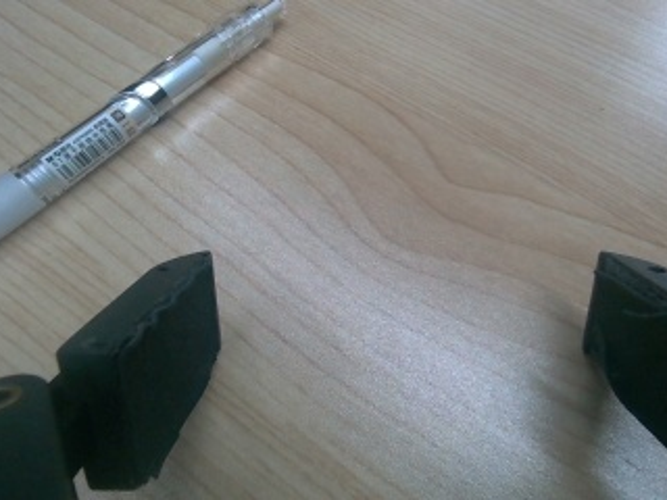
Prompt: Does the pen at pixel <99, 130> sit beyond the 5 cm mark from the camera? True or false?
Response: True

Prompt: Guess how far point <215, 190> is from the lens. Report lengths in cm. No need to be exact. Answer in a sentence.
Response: The depth of point <215, 190> is 12 cm.

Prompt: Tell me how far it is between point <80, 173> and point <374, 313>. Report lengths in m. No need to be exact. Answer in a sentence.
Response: In the real scene, point <80, 173> and point <374, 313> are separated by 0.09 m, point to point.

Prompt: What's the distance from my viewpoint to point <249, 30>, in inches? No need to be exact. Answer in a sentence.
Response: The z-distance from the camera to point <249, 30> is 6 in.

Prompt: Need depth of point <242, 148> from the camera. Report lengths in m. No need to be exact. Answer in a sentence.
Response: The distance from the camera to point <242, 148> is 0.13 m.

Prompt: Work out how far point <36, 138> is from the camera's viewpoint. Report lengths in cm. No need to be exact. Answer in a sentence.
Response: The camera sees point <36, 138> at a depth of 14 cm.

